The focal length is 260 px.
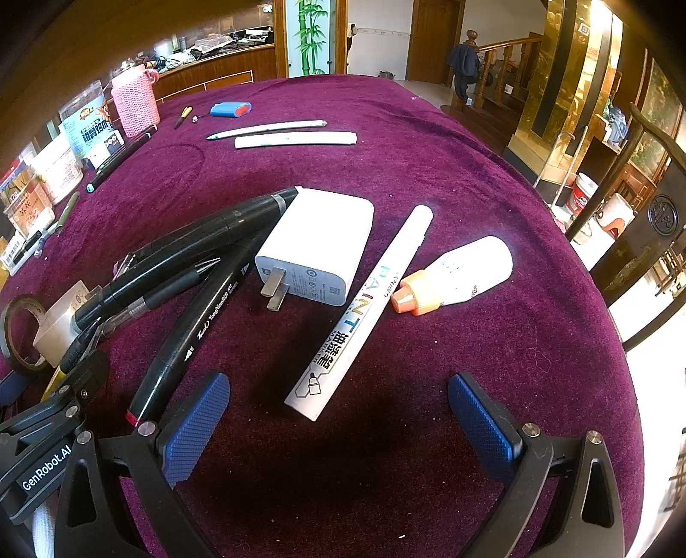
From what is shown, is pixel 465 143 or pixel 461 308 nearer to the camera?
pixel 461 308

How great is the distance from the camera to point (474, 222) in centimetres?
17.2

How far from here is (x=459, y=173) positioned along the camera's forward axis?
8.32 inches

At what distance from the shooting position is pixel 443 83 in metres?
3.28

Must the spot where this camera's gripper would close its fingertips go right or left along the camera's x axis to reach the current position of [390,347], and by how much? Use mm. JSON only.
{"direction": "right", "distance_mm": 24}

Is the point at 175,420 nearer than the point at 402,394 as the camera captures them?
Yes

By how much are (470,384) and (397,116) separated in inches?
13.29

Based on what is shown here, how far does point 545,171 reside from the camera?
122.7 centimetres

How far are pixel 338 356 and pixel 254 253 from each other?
3.00 inches

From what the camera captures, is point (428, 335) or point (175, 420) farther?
point (428, 335)

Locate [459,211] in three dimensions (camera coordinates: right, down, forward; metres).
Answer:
(0.092, -0.064, 0.178)

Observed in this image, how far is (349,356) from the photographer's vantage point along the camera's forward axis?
106 mm

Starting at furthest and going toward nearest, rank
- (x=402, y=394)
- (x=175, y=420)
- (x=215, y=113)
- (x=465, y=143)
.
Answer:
(x=215, y=113)
(x=465, y=143)
(x=402, y=394)
(x=175, y=420)

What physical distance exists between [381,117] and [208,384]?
35.0 centimetres

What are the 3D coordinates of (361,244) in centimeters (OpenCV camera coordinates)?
(1.1, -2.4, 12.4)

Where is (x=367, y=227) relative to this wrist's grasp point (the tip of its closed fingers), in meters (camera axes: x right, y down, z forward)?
(0.014, -0.071, 0.000)

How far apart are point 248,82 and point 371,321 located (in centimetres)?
118.7

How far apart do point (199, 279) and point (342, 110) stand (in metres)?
0.31

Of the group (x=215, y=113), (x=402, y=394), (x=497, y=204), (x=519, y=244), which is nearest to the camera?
(x=402, y=394)

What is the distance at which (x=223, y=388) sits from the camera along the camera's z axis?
10.0 centimetres

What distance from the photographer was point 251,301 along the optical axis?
0.441 feet

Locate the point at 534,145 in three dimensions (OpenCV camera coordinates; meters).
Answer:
(1.395, -1.067, 1.248)

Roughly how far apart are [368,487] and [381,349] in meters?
0.06

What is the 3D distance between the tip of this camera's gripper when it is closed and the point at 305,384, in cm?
3.4

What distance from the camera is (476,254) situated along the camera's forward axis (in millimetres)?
122

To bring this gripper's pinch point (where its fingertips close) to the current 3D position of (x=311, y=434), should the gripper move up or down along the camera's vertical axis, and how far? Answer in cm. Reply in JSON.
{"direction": "down", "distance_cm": 2.2}

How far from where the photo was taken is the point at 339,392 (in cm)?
11.0
